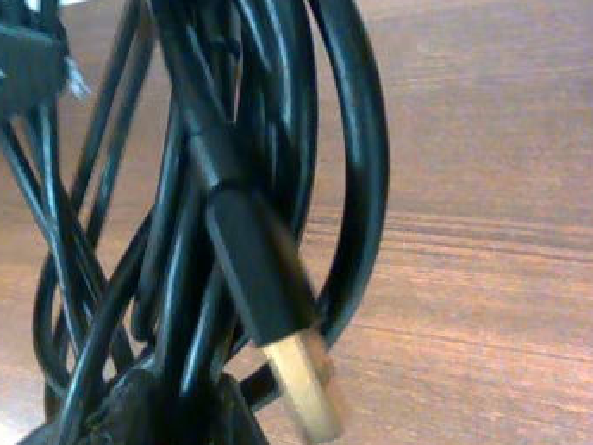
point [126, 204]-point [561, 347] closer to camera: point [561, 347]
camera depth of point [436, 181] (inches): 20
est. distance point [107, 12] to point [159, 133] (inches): 12
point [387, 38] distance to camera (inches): 24
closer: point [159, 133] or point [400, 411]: point [400, 411]
